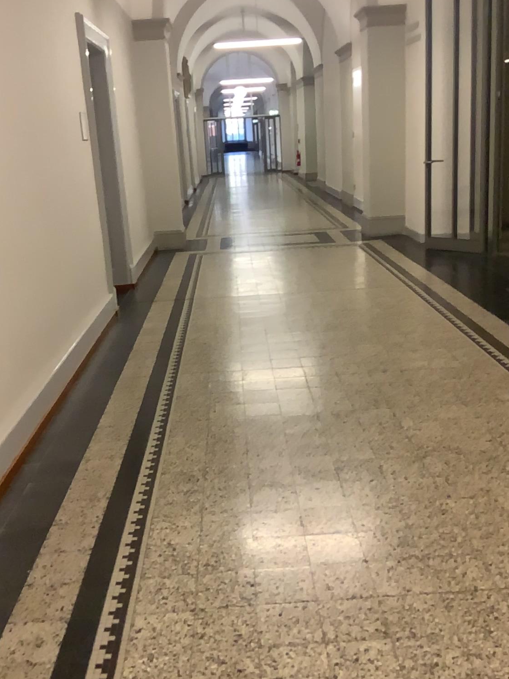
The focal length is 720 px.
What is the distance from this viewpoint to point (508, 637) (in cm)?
221

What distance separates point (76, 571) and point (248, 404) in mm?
1671

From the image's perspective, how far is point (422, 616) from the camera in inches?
91.4

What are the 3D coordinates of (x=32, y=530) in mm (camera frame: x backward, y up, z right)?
(-2930, -758, -882)

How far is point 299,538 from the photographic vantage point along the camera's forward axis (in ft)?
9.16

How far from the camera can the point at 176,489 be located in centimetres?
321

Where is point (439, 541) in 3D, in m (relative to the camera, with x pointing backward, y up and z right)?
(-2.71, -0.74, 0.68)

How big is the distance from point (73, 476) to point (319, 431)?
1.23 meters

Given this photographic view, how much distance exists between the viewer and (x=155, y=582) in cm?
257

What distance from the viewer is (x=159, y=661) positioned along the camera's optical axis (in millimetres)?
2197

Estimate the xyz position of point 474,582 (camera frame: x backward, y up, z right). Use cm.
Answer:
(-247, -81, 73)

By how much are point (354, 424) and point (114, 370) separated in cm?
182

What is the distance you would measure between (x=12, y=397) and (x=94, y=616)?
1489 millimetres

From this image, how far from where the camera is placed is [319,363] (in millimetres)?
4748

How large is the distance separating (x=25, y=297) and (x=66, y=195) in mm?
1300

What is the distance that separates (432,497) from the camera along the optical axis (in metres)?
3.03

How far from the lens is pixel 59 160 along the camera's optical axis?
479 cm

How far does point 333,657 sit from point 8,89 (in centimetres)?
313
